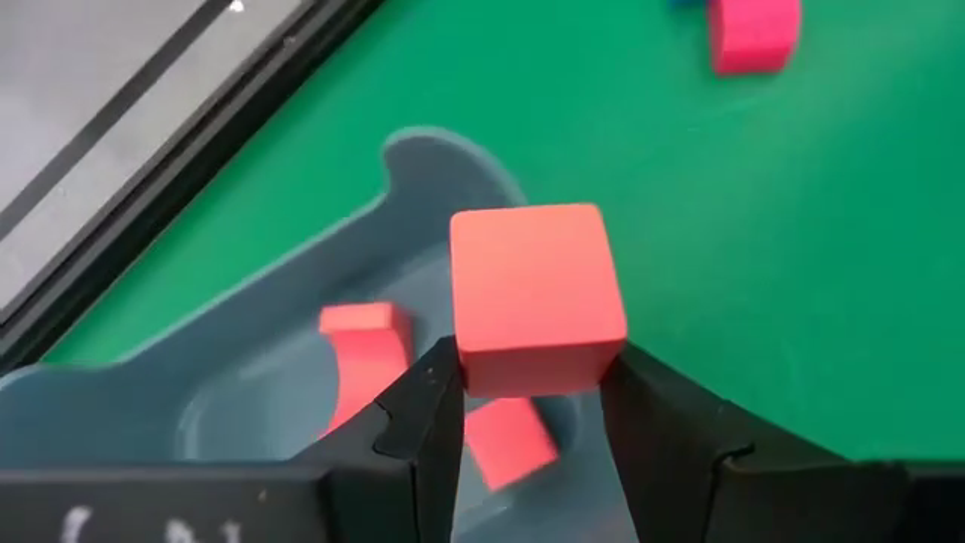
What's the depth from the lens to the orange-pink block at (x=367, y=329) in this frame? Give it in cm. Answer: Around 19.2 centimeters
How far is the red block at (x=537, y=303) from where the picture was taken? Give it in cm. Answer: Around 8.1 centimeters
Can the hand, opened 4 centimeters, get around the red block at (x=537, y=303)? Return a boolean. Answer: True
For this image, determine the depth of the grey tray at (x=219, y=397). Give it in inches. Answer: Around 8.3 inches
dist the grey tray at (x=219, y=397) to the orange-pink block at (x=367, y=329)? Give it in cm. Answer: Around 7.9 centimeters
